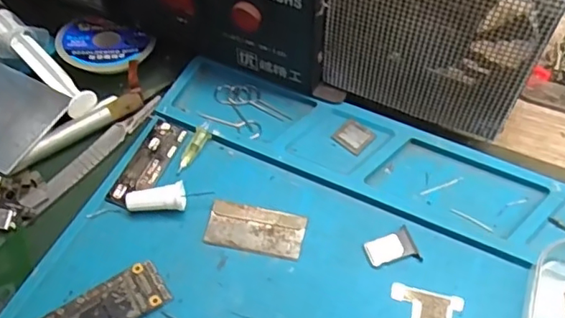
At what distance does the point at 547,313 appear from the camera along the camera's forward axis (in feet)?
0.659

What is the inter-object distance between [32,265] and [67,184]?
1.48 inches

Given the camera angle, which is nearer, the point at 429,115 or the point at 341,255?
the point at 341,255

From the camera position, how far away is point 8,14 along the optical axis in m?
0.275

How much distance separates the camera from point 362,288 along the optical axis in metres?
0.212

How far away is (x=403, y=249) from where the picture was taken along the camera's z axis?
0.719 feet

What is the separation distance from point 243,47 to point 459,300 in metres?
0.137

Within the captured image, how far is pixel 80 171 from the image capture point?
24.5cm

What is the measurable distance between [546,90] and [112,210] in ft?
0.652

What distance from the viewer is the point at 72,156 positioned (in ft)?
0.823

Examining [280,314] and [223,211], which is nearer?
[280,314]

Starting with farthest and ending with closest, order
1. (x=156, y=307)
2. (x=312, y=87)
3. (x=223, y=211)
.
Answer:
1. (x=312, y=87)
2. (x=223, y=211)
3. (x=156, y=307)

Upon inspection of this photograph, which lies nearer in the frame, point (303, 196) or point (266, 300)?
point (266, 300)

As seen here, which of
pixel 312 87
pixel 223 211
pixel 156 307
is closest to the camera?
pixel 156 307

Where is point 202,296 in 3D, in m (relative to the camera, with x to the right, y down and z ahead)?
(-0.030, 0.052, 0.214)

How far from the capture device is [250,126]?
25.4 centimetres

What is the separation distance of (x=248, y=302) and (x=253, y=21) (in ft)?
0.358

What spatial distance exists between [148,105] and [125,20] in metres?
0.043

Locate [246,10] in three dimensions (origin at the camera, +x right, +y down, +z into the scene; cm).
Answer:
(-1.4, -5.8, 22.5)

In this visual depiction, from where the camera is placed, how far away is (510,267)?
0.707ft

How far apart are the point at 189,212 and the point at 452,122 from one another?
11.6cm

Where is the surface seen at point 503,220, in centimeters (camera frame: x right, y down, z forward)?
(8.8, 2.4, 22.6)

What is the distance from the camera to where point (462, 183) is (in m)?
0.238
